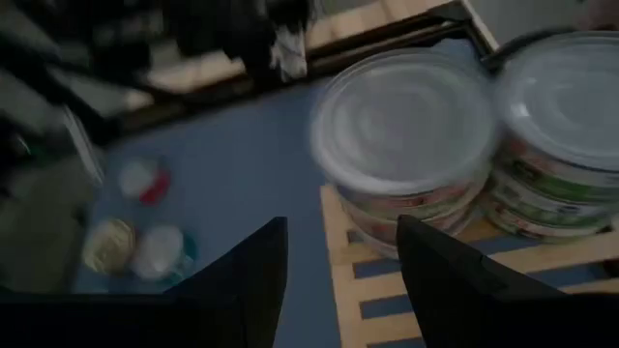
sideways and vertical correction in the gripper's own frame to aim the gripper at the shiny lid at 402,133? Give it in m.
Right: 0.032 metres / up: 0.022 metres
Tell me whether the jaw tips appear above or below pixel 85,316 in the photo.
Above
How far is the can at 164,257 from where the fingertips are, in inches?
15.9 inches
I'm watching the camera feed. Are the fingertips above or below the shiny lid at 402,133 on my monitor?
Below
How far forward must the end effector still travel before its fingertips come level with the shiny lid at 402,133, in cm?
5.0 centimetres
